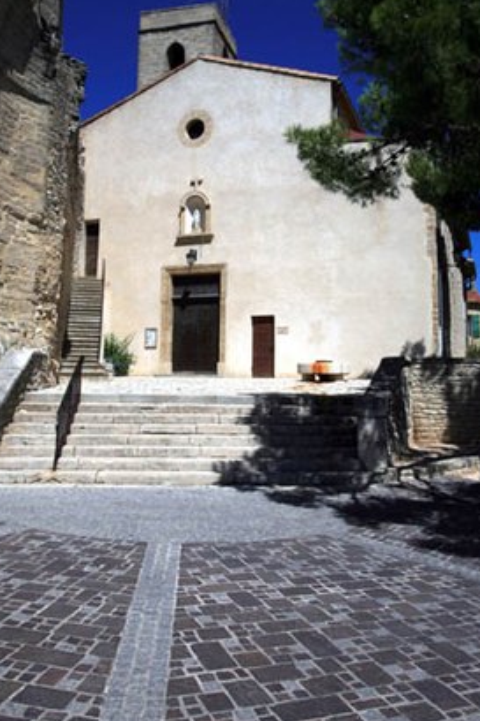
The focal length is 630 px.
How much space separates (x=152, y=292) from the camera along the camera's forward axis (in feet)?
63.5

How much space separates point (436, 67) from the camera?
216 inches

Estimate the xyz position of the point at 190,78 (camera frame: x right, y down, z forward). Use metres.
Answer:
(-1.56, -8.87, 19.19)

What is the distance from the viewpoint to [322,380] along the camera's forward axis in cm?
1620

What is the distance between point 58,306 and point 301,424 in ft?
18.5

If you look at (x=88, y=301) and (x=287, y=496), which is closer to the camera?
(x=287, y=496)

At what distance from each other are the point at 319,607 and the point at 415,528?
2.29 m

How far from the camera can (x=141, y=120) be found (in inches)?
775

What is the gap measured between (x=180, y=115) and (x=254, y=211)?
410 cm

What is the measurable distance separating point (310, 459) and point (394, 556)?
12.6ft

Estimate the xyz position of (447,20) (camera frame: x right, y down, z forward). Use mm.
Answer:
(1854, -3042, 5284)

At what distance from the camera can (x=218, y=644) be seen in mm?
3307

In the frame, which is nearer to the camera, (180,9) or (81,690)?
(81,690)

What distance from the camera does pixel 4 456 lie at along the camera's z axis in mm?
8803

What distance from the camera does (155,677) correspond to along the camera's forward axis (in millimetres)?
2971

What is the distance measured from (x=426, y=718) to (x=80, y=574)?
255 cm

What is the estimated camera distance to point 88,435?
30.4 ft

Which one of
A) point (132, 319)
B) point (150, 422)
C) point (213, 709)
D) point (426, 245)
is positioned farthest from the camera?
point (132, 319)

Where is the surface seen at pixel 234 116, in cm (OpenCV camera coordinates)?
(-17, -740, 1858)

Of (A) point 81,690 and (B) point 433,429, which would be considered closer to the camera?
(A) point 81,690

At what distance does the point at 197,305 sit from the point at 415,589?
15.5m

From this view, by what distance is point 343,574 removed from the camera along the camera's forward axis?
4.43 m

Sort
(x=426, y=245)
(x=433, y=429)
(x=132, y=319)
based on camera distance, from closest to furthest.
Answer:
(x=433, y=429)
(x=426, y=245)
(x=132, y=319)
